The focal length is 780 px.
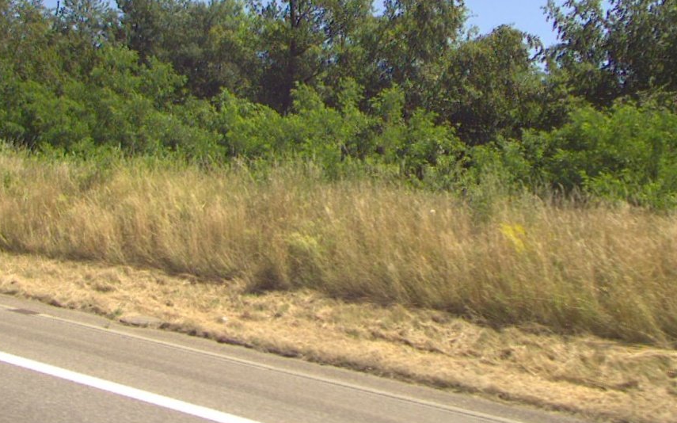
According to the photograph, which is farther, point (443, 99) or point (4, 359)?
point (443, 99)

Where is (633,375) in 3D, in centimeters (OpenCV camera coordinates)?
(364, 196, 1004)

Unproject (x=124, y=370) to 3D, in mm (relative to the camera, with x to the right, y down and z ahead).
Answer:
(-2271, 1620, 8068)

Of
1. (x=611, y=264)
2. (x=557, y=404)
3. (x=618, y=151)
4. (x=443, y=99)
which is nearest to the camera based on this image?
(x=557, y=404)

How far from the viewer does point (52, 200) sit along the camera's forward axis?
16.6 metres

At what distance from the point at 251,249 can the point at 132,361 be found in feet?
17.9

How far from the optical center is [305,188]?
1519 cm

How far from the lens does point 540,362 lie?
1048cm

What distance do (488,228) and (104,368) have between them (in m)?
7.49

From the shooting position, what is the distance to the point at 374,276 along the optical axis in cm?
1262

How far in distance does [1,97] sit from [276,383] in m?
35.1

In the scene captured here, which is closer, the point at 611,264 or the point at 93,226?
the point at 611,264

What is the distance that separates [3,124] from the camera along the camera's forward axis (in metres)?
37.7

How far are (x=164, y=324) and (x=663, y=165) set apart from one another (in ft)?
56.9

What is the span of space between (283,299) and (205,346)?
2.26m

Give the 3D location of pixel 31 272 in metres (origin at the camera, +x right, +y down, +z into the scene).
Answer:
(-5.87, 1.11, 14.42)

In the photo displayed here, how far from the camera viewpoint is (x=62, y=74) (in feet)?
127

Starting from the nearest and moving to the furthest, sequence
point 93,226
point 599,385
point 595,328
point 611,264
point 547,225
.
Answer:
point 599,385, point 595,328, point 611,264, point 547,225, point 93,226

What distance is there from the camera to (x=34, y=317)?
1124cm

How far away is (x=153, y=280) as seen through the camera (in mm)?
13839

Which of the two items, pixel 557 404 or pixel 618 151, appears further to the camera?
pixel 618 151

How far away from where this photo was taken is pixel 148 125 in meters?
30.5

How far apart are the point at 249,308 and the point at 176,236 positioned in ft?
10.2
